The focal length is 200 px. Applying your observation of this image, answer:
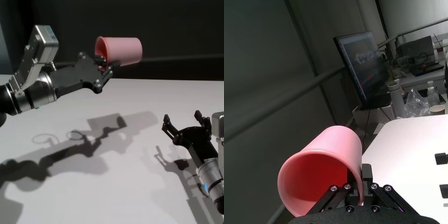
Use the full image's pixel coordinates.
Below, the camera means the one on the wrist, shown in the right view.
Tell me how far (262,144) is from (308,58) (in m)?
0.681

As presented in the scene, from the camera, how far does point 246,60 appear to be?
96.6cm

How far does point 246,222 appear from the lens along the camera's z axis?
0.821 metres

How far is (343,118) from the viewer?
63.46 inches

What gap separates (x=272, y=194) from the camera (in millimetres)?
944

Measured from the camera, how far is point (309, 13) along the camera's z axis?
147.3 cm

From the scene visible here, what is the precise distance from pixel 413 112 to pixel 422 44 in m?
1.308

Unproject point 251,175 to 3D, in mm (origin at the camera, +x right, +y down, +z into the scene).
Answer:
(-357, 272, 875)

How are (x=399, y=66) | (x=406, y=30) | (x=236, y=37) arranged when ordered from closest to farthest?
(x=236, y=37) < (x=399, y=66) < (x=406, y=30)

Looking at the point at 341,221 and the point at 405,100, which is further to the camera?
the point at 405,100

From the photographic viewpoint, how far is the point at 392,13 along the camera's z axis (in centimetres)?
302.7

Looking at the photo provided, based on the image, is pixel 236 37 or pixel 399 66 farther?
pixel 399 66

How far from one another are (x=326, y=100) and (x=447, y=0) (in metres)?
2.336

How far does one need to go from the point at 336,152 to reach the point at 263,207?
0.902 m

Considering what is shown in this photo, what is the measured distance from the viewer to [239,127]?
634 mm

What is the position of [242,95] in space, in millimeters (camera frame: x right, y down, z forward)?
(-413, -75, 916)

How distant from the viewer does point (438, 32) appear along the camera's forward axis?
2787 millimetres
